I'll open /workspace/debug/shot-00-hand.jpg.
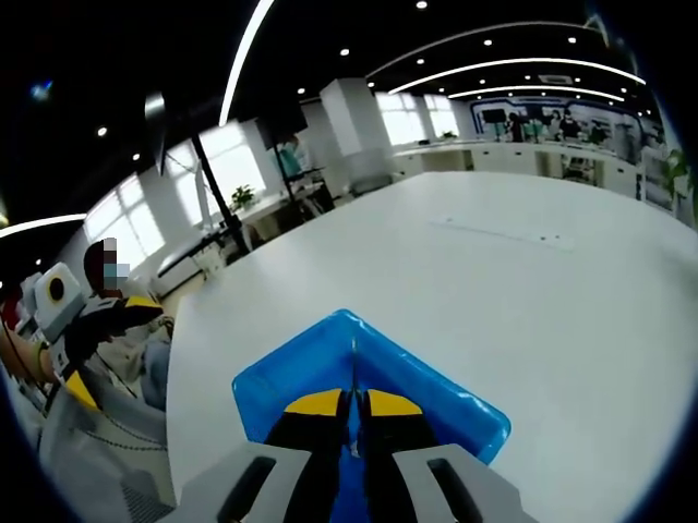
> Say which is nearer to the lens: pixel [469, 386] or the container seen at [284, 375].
Pixel [469, 386].
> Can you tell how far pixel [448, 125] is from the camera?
Approx. 491.9 cm.
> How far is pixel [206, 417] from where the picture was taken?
Approx. 18.6 cm.
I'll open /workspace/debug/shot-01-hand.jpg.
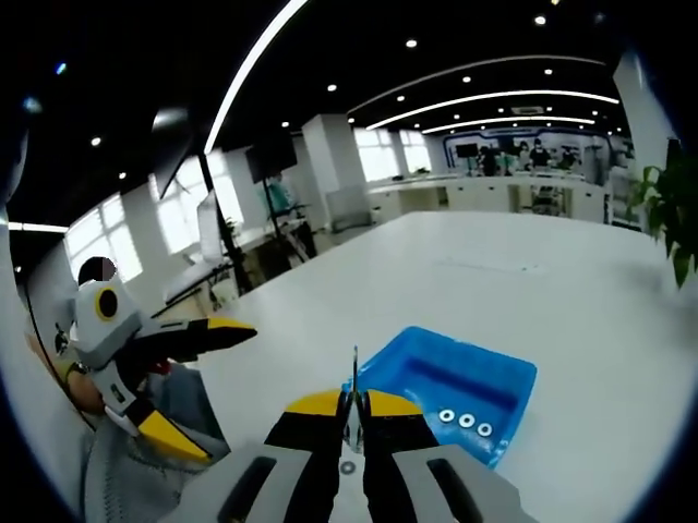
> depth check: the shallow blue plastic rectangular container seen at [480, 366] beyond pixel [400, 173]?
No.
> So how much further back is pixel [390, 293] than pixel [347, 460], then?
Approx. 28.9 cm.
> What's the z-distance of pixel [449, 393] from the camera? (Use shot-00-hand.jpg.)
Approx. 11.0 cm.
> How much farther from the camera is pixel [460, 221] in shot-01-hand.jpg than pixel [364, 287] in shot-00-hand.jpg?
52.3 cm.
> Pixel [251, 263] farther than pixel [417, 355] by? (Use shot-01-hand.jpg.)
Approx. 248.0 cm.
